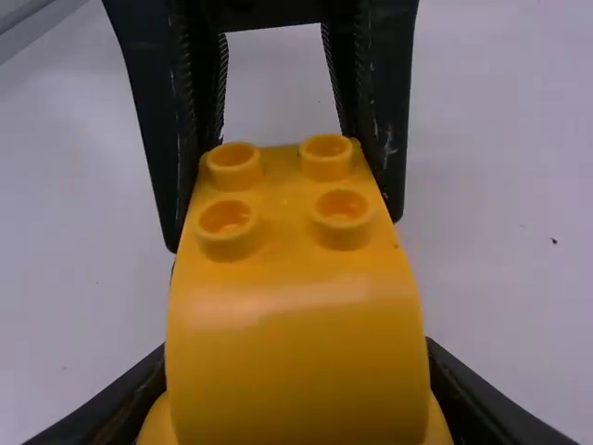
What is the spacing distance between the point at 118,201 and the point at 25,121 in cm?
11.3

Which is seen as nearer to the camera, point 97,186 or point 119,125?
point 97,186

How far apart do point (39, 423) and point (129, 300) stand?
0.133ft

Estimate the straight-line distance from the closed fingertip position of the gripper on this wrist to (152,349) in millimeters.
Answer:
49

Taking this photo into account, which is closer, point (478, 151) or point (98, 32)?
point (478, 151)

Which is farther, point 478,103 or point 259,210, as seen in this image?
point 478,103

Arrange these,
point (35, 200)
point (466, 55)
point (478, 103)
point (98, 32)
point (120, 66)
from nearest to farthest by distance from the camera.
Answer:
point (35, 200) < point (478, 103) < point (466, 55) < point (120, 66) < point (98, 32)

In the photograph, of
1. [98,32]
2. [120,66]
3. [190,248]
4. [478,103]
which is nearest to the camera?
[190,248]

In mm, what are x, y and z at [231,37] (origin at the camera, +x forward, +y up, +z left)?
(295, 155, 54)

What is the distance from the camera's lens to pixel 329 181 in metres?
0.078

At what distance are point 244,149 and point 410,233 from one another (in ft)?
0.270

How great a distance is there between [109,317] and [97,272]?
22 millimetres

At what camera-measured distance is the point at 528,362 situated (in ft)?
0.338

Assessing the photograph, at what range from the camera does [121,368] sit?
0.356 ft

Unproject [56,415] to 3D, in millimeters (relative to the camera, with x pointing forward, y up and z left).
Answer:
(100, -53, 67)

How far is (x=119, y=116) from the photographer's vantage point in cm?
21.5

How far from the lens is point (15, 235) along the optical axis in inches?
5.92

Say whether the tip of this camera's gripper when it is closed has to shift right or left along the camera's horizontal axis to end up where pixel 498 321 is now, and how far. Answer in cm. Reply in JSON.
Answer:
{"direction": "right", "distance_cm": 6.2}

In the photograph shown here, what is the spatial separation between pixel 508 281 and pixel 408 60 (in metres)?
0.089

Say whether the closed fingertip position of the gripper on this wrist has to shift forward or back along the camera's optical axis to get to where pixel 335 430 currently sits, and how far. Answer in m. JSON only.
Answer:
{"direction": "back", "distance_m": 0.039}

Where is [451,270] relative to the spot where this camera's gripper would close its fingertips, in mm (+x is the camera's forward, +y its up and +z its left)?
(32, 20, -53)

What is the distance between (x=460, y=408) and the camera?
0.224ft

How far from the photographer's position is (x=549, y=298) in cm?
11.7

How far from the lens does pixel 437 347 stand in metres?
0.085

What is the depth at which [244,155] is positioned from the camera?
0.270 feet

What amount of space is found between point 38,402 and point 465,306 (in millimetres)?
131

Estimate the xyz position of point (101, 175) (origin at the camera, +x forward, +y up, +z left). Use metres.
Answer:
(0.176, 0.025, 0.096)
